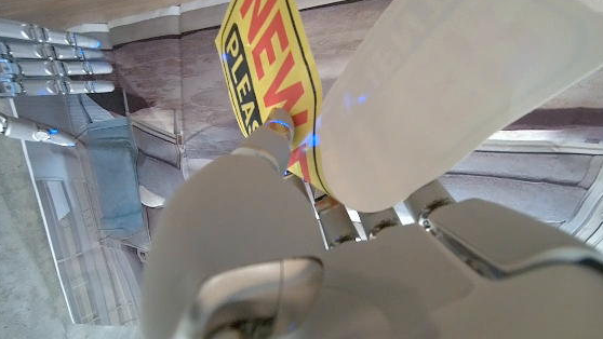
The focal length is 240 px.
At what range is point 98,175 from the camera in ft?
2.339

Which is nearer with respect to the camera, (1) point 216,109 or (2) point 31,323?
(1) point 216,109

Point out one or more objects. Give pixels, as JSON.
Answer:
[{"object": "sticker", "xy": [269, 56]}]

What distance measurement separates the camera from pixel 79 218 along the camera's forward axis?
732 mm

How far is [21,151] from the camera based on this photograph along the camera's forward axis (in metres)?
0.672

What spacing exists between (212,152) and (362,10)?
373 millimetres

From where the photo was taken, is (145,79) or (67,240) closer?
(145,79)

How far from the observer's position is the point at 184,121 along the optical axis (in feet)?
1.759

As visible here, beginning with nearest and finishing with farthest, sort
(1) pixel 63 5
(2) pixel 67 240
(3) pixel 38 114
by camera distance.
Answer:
(1) pixel 63 5, (3) pixel 38 114, (2) pixel 67 240

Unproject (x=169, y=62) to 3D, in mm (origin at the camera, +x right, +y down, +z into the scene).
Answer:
(-288, -214, 529)

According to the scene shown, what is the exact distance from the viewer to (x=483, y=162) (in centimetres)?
42.0

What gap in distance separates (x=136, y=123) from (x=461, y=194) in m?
0.736

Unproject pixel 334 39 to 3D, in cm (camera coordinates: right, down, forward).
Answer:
(5.4, -19.5, 40.0)

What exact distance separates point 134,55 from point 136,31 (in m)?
0.047

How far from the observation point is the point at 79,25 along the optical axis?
585mm

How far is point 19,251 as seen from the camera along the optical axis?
26.34 inches

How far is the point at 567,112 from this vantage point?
1.199 ft

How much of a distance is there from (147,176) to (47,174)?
1.017ft
